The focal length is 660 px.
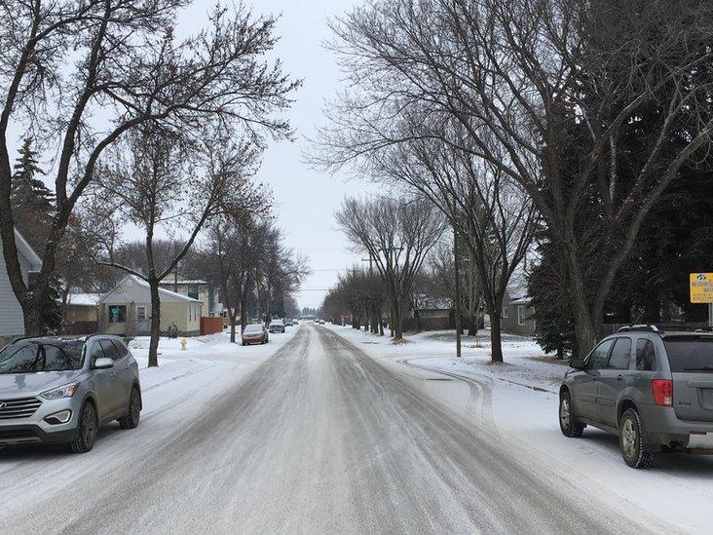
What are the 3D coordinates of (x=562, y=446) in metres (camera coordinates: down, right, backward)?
(2.50, 2.86, -9.23)

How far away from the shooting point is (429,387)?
17.5 meters

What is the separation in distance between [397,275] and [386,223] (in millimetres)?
5289

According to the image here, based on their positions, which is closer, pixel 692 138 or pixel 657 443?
pixel 657 443

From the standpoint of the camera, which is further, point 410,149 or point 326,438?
point 410,149

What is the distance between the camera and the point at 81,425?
28.1ft

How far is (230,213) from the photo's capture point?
916 inches

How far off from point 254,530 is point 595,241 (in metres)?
14.3

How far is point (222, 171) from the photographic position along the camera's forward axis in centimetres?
2518

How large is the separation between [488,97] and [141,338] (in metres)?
39.4

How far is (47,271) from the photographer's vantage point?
13.8 m

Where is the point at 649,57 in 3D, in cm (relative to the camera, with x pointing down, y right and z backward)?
(-390, 541, -1232)

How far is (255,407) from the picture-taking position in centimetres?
1330

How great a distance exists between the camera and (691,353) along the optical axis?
24.9 feet

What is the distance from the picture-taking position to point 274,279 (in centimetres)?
7157

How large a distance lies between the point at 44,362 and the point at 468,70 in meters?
11.4

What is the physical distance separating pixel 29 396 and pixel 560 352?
73.2 ft

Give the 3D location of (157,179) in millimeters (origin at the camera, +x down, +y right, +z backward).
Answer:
(-3292, -7489, -24442)

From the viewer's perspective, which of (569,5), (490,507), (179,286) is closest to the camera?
(490,507)

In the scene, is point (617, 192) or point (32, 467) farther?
point (617, 192)

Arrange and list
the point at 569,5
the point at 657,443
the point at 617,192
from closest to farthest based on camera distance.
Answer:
the point at 657,443 → the point at 569,5 → the point at 617,192

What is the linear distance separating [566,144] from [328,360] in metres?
14.5

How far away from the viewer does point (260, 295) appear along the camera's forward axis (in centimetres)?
7869
